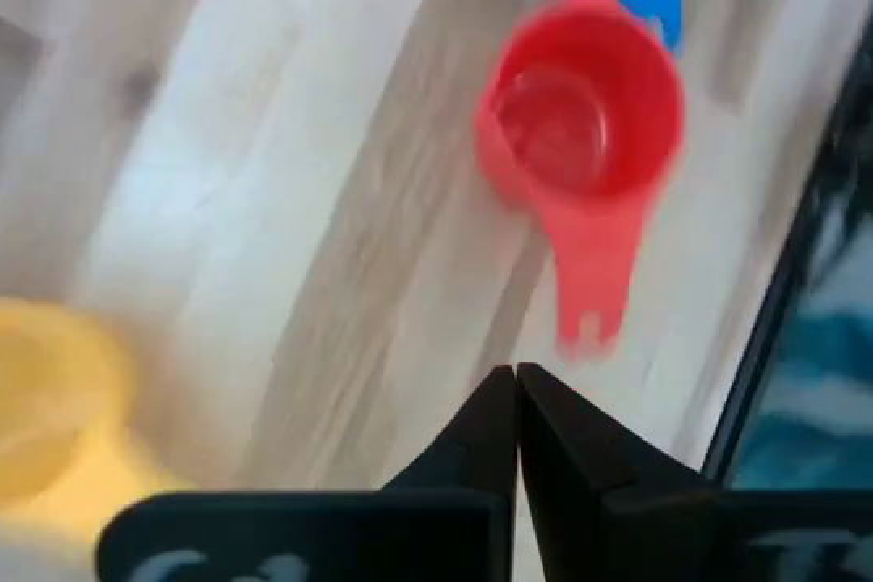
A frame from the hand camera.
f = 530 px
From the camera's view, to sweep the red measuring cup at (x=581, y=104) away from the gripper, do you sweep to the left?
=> no
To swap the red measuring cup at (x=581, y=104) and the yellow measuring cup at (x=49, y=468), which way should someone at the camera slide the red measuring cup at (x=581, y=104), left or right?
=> left
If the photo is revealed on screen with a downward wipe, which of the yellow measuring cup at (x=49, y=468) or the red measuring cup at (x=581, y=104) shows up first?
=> the red measuring cup
